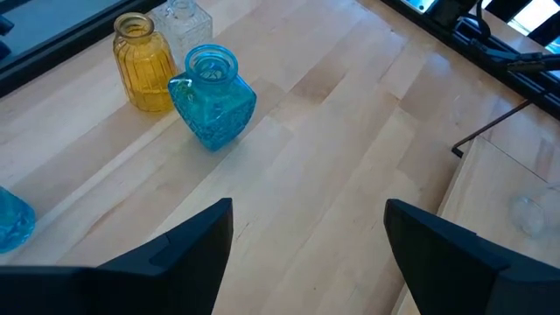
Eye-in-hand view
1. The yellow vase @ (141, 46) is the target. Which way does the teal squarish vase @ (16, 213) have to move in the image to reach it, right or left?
right
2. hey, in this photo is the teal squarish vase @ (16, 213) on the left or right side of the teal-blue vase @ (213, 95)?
left
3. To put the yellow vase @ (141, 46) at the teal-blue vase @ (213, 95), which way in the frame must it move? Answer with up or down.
down
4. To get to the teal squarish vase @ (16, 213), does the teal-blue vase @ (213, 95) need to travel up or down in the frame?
down
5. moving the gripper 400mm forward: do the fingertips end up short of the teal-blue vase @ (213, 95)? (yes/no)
no
